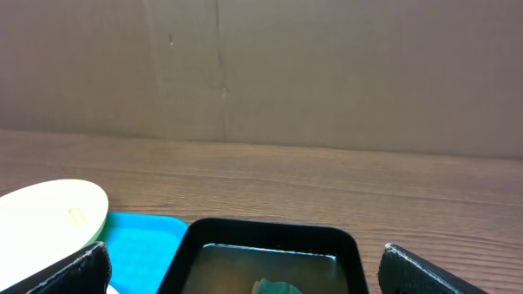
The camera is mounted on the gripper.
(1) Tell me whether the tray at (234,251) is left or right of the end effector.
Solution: The tray at (234,251) lies to the gripper's left.
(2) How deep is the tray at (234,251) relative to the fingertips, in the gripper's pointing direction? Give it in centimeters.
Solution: Only counting the approach direction, the tray at (234,251) is forward of the fingertip plane by 19.0 cm.
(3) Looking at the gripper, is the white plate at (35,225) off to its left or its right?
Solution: In the photo, the white plate at (35,225) is found to the left of the gripper.
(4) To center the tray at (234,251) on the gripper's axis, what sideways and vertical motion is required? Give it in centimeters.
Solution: The sideways and vertical offset from the gripper's axis to the tray at (234,251) is 1.1 cm left and 17.7 cm down.
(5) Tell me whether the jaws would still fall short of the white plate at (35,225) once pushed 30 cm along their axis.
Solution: no
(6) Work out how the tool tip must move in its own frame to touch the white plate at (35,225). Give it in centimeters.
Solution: The hand-frame displacement from the fingertips to the white plate at (35,225) is 28.3 cm left, 17.3 cm down and 23.1 cm forward.
